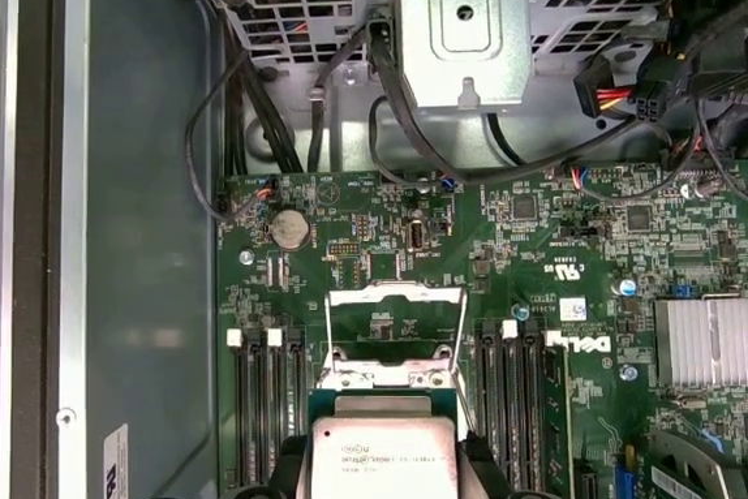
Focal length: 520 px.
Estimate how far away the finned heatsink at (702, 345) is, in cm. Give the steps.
Real span ≈ 4.2 cm
Endpoints: (701, 300), (704, 387)
Apparent span = √((704 - 701)² + (387 - 300)²) = 87 px
Distance from the camera = focal length × real span / apparent span = 520 × 4.2 / 87 = 25.1 cm
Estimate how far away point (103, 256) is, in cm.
16.2
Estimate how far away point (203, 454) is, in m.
0.250
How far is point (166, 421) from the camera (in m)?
0.206
